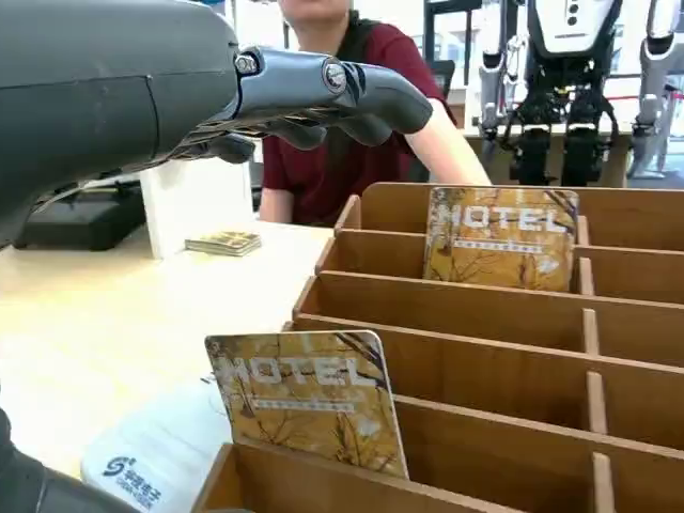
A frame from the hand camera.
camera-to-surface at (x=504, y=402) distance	16 cm
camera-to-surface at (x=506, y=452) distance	13 cm
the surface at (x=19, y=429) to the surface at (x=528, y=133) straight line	179 cm
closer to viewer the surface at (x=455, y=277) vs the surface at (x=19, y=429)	the surface at (x=455, y=277)
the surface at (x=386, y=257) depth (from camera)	21 cm
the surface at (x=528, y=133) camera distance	172 cm
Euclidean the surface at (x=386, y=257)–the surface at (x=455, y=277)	3 cm
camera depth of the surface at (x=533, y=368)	15 cm
